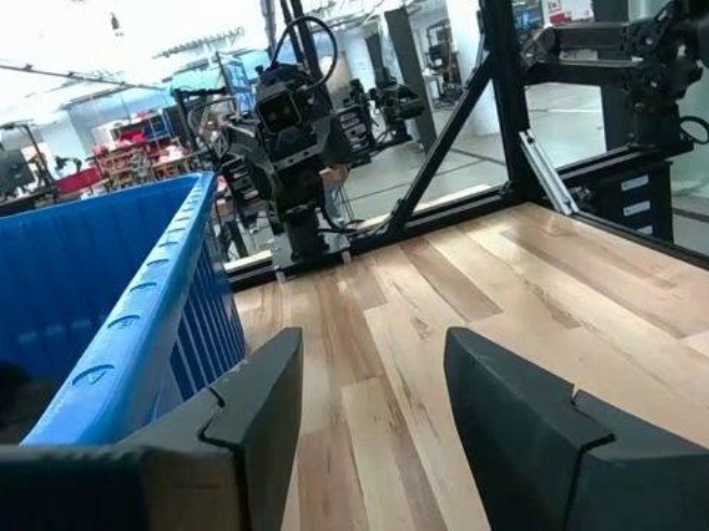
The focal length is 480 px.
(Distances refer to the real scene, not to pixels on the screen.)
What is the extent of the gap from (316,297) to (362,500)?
36.1 centimetres

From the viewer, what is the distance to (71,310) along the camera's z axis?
1.823 ft

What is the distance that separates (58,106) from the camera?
5.38 m

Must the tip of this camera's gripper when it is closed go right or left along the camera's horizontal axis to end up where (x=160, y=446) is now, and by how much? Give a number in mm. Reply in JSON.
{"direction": "left", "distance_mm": 30}

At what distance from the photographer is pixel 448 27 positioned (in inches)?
194.37

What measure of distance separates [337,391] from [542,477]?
37.2 centimetres

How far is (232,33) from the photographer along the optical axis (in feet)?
17.76

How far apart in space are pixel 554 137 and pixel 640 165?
3.23m

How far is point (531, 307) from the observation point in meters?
0.47

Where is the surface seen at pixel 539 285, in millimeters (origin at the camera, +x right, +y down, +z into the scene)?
(195, 21, 508)

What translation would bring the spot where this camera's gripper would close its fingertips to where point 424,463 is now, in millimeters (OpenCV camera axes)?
(40, 114, 212)

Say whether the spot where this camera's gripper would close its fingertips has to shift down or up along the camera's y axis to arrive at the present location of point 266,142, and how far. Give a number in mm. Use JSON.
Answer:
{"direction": "up", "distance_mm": 185}

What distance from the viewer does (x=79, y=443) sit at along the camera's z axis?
0.09 metres

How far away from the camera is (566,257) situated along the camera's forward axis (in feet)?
1.82

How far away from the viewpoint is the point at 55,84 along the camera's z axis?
5299 millimetres

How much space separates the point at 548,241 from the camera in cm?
60.8

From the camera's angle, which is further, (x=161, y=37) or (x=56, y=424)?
(x=161, y=37)

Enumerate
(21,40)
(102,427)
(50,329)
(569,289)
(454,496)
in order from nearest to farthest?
1. (102,427)
2. (454,496)
3. (569,289)
4. (50,329)
5. (21,40)

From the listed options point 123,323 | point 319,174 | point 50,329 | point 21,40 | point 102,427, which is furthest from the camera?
point 21,40

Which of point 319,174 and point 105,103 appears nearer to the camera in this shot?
point 319,174

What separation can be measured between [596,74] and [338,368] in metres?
0.71

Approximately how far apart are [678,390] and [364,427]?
0.22 meters

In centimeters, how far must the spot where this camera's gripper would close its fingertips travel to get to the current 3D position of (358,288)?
52.4

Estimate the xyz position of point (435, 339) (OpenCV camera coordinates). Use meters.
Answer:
(0.077, 0.072, 0.465)

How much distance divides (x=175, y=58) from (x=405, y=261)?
228.18 inches

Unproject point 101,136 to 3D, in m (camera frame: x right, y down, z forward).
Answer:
(-3.030, -1.544, 5.612)
